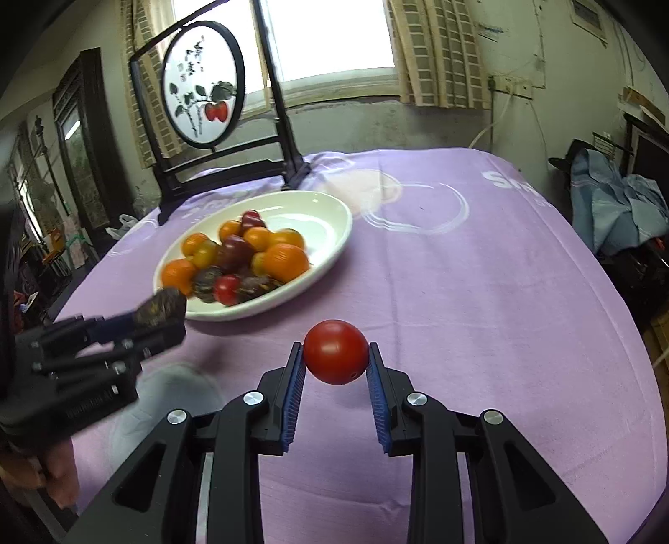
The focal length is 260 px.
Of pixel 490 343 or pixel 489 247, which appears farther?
pixel 489 247

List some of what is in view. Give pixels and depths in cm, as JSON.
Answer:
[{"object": "tomato", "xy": [335, 352], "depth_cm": 10.5}]

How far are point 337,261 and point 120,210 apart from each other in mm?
1670

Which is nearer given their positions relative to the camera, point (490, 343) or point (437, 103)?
point (490, 343)

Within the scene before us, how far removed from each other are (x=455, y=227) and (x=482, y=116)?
0.90 metres

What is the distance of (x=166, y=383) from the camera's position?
0.19 m

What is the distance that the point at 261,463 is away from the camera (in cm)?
13.7

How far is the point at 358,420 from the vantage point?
0.15 metres

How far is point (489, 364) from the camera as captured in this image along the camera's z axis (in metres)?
0.16

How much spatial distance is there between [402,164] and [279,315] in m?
0.37

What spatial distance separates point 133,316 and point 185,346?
3.25 inches

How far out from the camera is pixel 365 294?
9.28 inches

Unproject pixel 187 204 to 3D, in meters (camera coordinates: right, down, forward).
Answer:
(-0.367, -0.199, 0.541)

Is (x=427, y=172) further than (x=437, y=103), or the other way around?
(x=437, y=103)

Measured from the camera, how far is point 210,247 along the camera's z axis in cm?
27.7

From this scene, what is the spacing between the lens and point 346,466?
131mm

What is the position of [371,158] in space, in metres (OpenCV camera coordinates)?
(0.075, -0.264, 0.488)

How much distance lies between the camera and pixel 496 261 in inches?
8.97
